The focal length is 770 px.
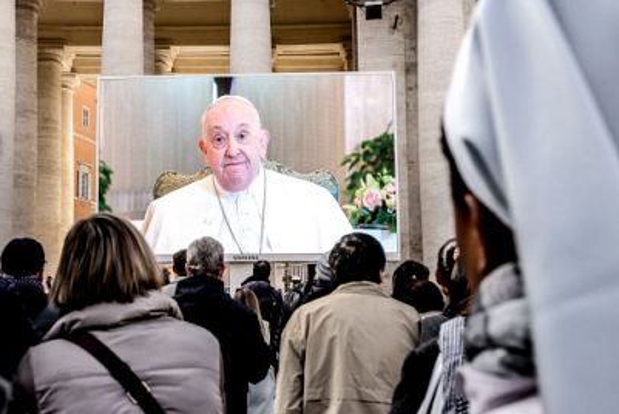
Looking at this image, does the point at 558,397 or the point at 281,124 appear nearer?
the point at 558,397

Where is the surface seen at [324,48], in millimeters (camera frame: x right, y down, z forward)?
(406, -4663, 23192)

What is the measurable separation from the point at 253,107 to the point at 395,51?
13.1 ft

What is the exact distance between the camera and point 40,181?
65.8 ft

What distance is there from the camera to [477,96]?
108cm

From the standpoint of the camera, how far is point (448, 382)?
97.9 inches

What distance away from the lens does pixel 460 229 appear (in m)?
1.31

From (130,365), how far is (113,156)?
11.9 metres

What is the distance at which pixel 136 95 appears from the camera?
14.2 meters

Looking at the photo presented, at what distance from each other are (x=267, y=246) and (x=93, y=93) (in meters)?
29.9

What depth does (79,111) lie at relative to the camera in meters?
40.1

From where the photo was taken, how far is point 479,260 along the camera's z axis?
1.25 metres

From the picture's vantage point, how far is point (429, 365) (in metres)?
2.76

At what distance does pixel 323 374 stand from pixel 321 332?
200 mm

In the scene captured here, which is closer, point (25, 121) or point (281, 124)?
point (281, 124)

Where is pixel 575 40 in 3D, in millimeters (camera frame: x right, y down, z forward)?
(321, -203, 1003)

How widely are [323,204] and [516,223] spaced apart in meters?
12.9

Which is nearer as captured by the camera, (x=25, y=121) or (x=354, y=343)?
(x=354, y=343)

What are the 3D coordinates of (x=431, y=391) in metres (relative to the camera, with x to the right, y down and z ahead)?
(0.37, 0.56, 2.40)

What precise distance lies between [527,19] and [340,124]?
45.2ft

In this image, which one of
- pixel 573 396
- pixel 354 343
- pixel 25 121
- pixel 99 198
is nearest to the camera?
pixel 573 396

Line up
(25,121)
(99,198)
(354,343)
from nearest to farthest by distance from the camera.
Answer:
(354,343) → (99,198) → (25,121)

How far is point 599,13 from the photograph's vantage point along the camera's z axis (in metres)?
1.01
